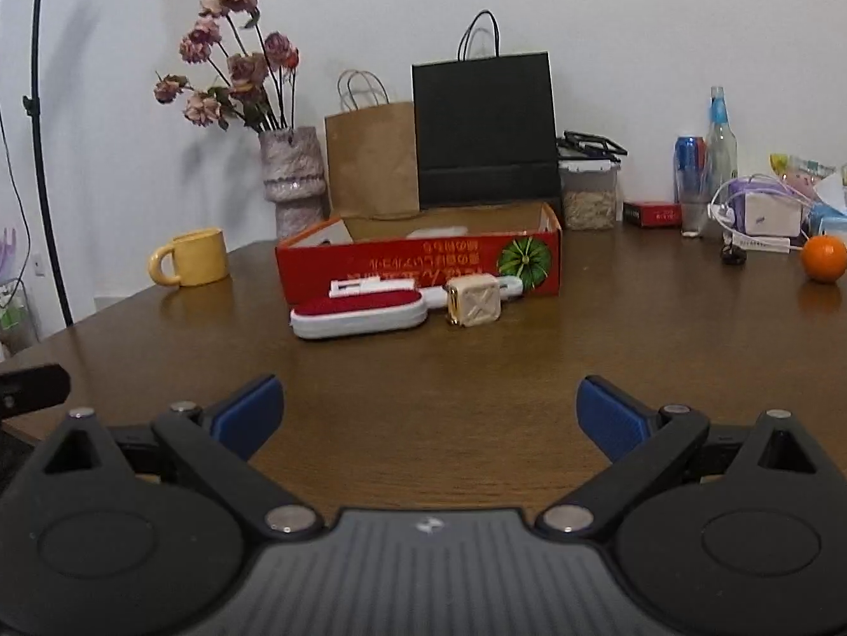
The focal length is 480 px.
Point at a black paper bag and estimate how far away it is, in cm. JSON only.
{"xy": [485, 114], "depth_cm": 79.8}
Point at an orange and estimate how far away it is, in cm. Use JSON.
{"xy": [824, 254], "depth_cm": 40.9}
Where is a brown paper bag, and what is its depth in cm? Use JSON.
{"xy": [372, 142], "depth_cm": 90.8}
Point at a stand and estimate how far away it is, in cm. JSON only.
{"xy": [36, 142], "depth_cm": 79.1}
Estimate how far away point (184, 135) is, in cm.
107.2
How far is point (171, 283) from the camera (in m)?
0.681
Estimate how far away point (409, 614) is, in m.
0.040
